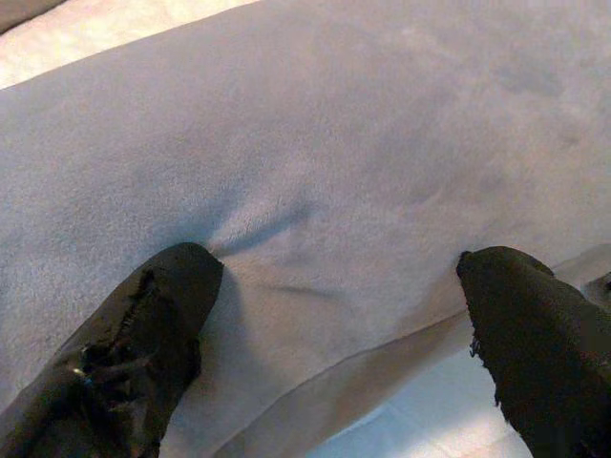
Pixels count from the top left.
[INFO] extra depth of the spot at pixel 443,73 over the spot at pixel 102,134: 0.02 m
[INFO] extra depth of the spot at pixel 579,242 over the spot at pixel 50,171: 0.02 m
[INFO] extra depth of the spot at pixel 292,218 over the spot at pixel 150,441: 0.04 m
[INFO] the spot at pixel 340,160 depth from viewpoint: 0.11 m
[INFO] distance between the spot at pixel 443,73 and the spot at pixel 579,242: 0.07 m
